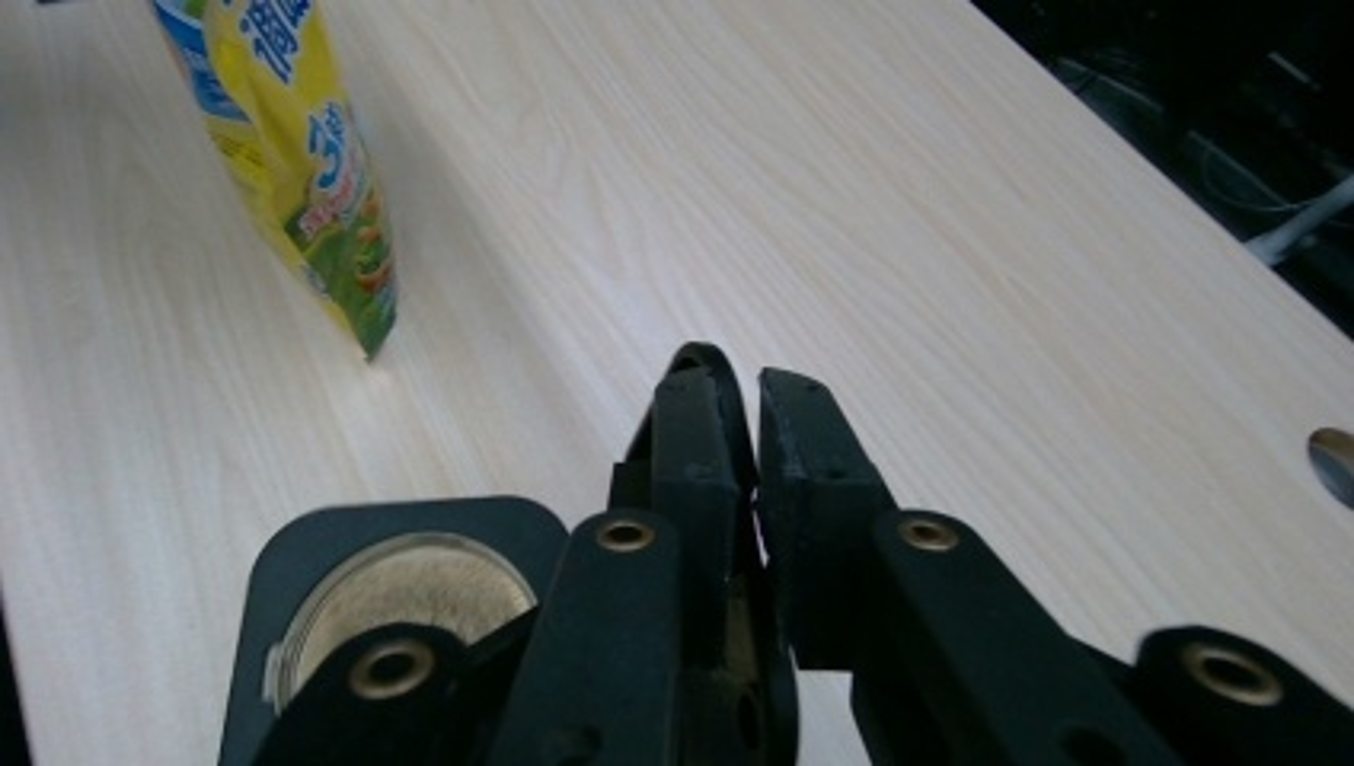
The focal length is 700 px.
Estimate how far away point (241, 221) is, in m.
0.30
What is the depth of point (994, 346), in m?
0.34
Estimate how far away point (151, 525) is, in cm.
23.3
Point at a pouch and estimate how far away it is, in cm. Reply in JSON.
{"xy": [301, 177], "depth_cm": 20.5}
